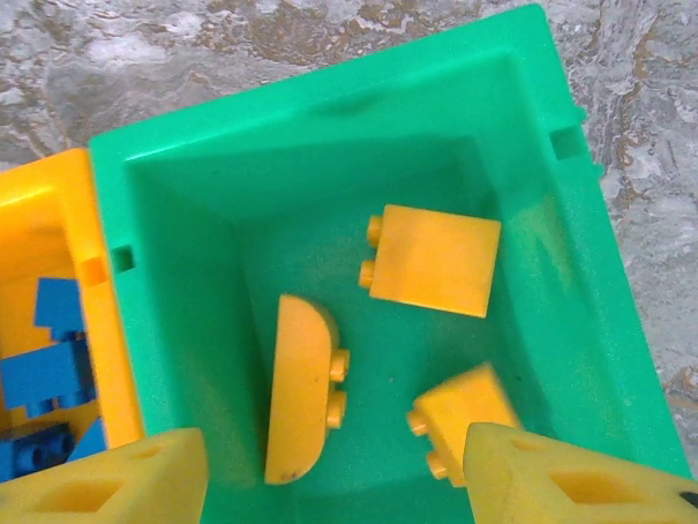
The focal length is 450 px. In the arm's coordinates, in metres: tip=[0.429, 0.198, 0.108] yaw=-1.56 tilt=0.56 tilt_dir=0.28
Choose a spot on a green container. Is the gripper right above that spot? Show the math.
Green container: at (240, 199)
Where the gripper would land: (370, 386)
Offset right in the image ≈ -0.040 m
Offset up in the image ≈ 0.070 m
Image right, in the arm's axes = (cos(yaw), sin(yaw)) = (cos(-1.56), sin(-1.56)) = (0.011, -1.000)
Image up, in the arm's axes = (-sin(yaw), cos(yaw)) = (1.000, 0.011)
Move = offset right × image right + offset up × image up = -0.040 × (0.011, -1.000) + 0.070 × (1.000, 0.011) = (0.070, 0.041) m
Goal = tip + move = (0.429, 0.198) + (0.070, 0.041) = (0.499, 0.239) m
Distance to move = √(0.070² + 0.041²) = 0.081 m
Lined up (within 0.02 m)? 0.081 ≥ 0.02, so no
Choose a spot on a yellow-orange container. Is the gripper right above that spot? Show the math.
Yellow-orange container: at (30, 225)
Where the gripper would land: (370, 386)
Offset right in the image ≈ -0.100 m
Offset up in the image ≈ 0.058 m
Image right, in the arm's axes = (cos(yaw), sin(yaw)) = (cos(-1.56), sin(-1.56)) = (0.011, -1.000)
Image up, in the arm's axes = (-sin(yaw), cos(yaw)) = (1.000, 0.011)
Move = offset right × image right + offset up × image up = -0.100 × (0.011, -1.000) + 0.058 × (1.000, 0.011) = (0.057, 0.101) m
Goal = tip + move = (0.429, 0.198) + (0.057, 0.101) = (0.486, 0.299) m
Distance to move = √(0.057² + 0.101²) = 0.116 m
Lined up (within 0.02 m)? 0.116 ≥ 0.02, so no
